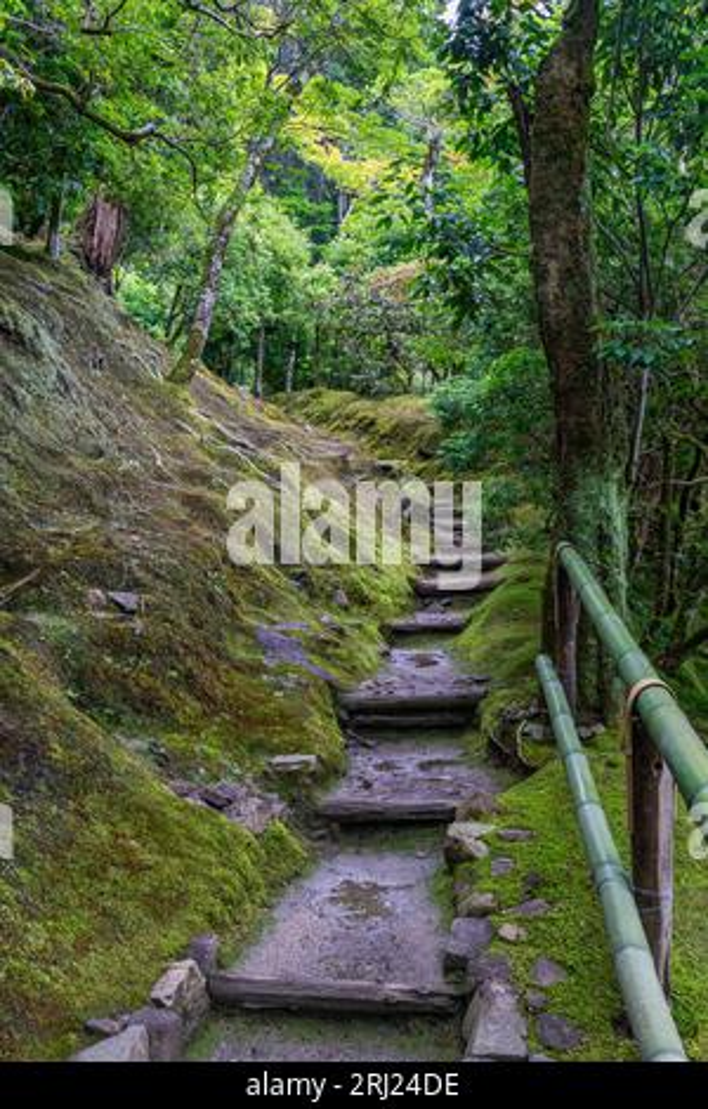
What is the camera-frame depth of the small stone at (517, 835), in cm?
417.8
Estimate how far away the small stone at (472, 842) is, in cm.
423.8
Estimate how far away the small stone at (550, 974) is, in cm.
312.3
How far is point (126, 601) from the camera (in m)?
5.539
